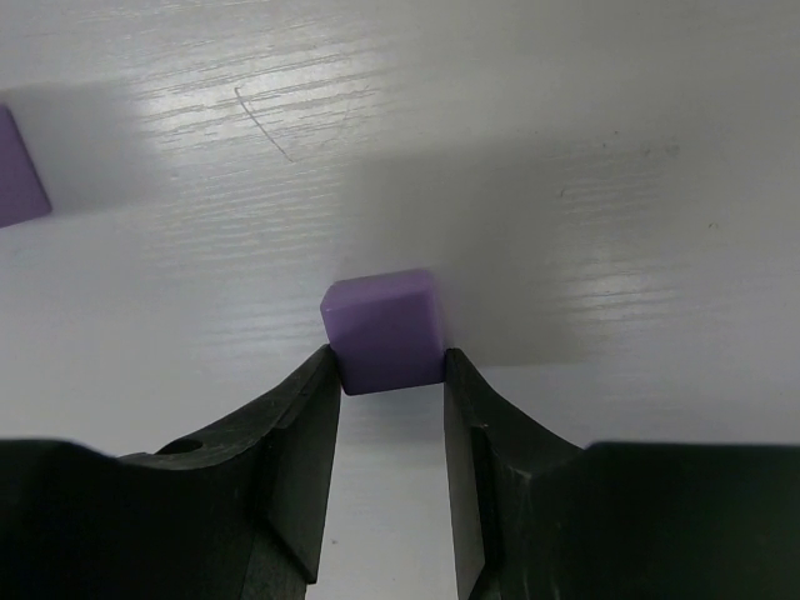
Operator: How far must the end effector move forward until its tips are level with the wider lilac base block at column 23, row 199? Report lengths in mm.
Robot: 23 mm more.
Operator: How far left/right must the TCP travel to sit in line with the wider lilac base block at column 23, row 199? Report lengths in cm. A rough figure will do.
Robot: That's 10 cm left.
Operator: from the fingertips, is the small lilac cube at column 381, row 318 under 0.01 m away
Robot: No.
